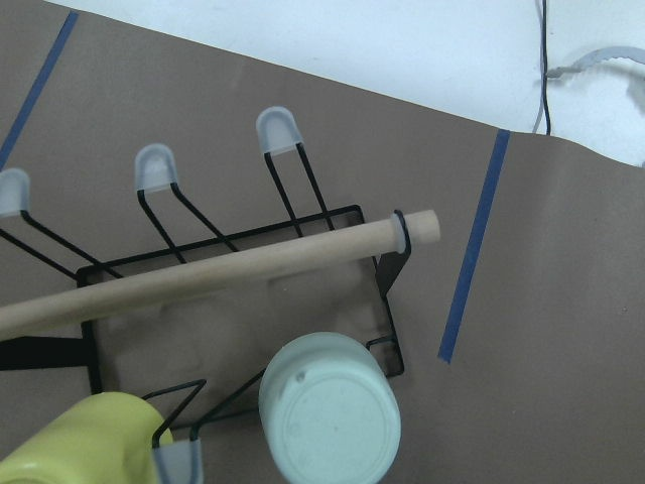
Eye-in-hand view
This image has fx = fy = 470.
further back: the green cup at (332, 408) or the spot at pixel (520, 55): the spot at pixel (520, 55)
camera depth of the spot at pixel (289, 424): 0.20 m
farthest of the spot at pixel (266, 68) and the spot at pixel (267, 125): the spot at pixel (266, 68)
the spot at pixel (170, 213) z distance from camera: 0.39 m
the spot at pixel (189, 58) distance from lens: 0.42 m
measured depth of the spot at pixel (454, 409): 0.35 m
